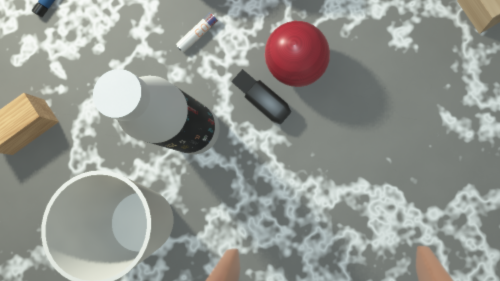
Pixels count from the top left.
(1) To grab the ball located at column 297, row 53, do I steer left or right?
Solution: left
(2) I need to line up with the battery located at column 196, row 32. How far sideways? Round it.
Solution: left by 12 centimetres
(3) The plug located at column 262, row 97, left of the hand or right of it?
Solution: left
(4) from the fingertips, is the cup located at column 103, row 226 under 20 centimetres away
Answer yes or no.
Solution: no
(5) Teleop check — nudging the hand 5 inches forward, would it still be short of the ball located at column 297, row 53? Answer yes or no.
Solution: yes
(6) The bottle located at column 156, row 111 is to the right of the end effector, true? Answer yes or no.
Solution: no
